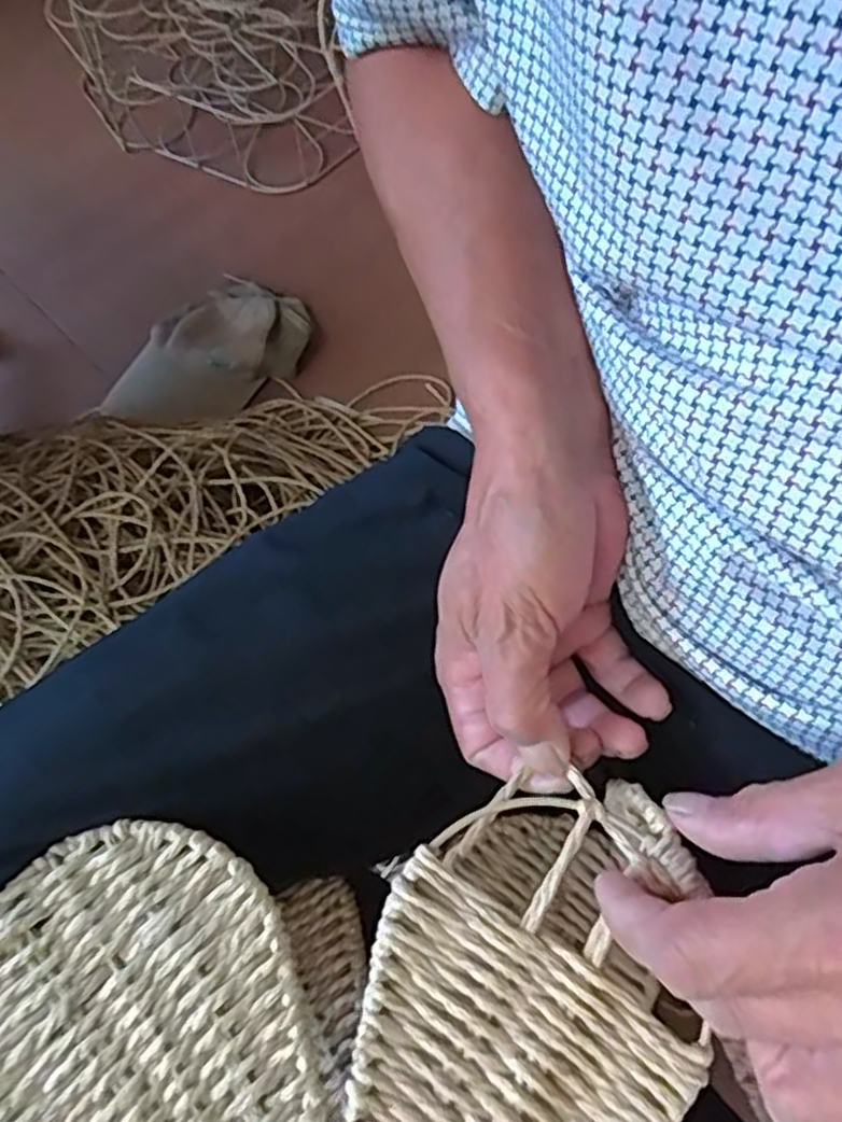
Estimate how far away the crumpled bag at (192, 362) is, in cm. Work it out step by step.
Opposite edges: (107, 416), (294, 297)
Physical size: about 27.4 cm
Apparent size = sqrt((294 - 107)^2 + (416 - 297)^2) = 222 px
Focal length: about 780 px
Distance = focal length * physical size / apparent size = 780 * 27.4 / 222 = 96.3 cm
